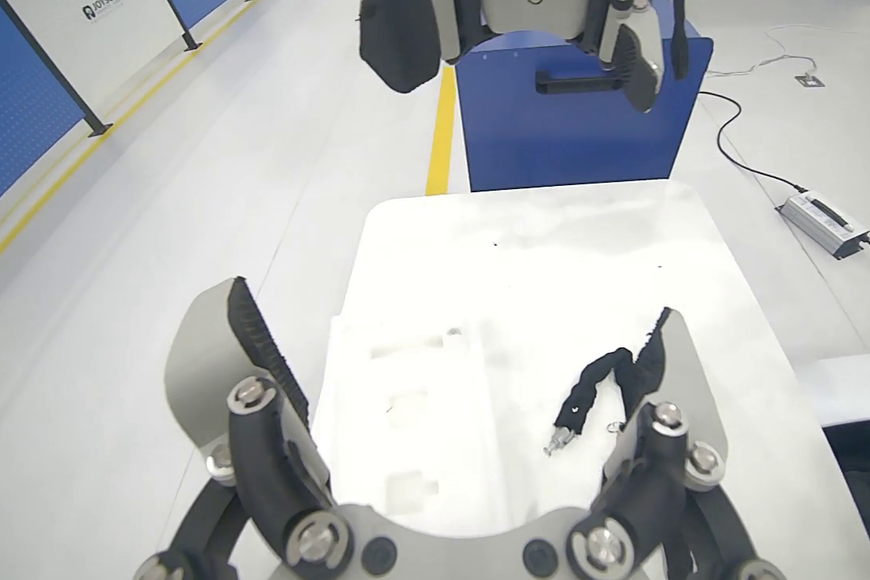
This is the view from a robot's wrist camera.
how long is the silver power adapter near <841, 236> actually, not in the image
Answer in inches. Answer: 11.3 in
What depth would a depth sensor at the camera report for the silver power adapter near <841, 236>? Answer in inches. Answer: 47.3 in
